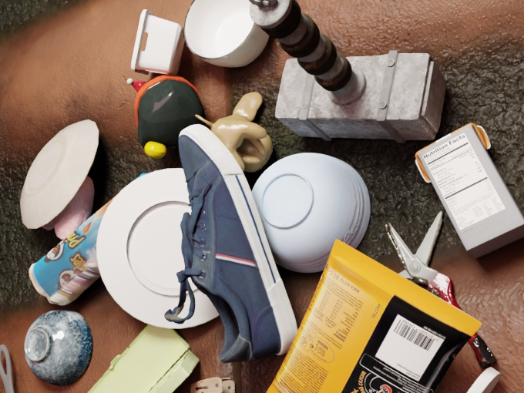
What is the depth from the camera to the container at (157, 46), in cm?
97.8
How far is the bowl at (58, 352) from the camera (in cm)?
103.1
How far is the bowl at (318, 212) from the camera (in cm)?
84.1
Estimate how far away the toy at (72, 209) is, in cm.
107.3
